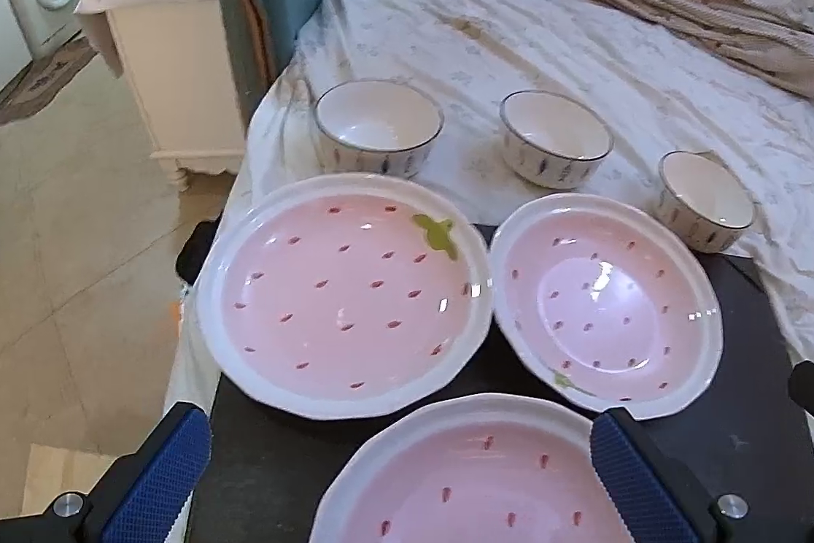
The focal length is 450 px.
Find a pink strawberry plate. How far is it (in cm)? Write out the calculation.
Pixel: (349, 301)
Opposite edges: (199, 311), (490, 281)
Size in pixels = √((490 − 199)² + (311 − 281)²) = 293 px
True size ≈ 19.2 cm
Distance = focal length × true size / size in pixels = 450 × 19.2 / 293 = 29.5 cm
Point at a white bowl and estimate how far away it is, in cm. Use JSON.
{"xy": [548, 129], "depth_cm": 44.0}
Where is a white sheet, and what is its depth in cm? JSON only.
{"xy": [422, 11], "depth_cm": 63.0}
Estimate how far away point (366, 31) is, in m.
0.550
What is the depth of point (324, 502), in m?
0.203
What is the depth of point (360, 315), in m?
0.303
